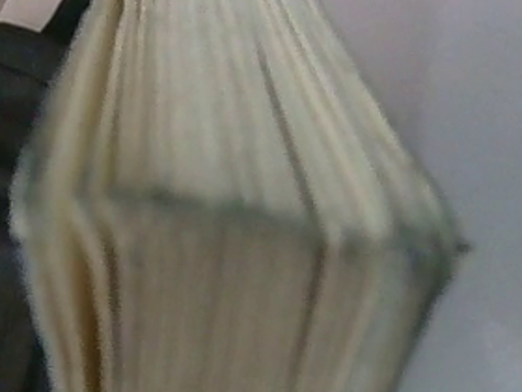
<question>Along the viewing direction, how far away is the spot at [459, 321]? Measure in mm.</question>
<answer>263 mm.</answer>
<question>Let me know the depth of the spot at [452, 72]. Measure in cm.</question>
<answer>27.2 cm.</answer>
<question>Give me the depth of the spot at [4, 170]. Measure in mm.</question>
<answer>364 mm.</answer>
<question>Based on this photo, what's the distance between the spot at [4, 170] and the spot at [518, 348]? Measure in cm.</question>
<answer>25.2 cm.</answer>
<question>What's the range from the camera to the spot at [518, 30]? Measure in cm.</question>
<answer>25.8 cm.</answer>
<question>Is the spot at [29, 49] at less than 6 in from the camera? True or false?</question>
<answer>False.</answer>
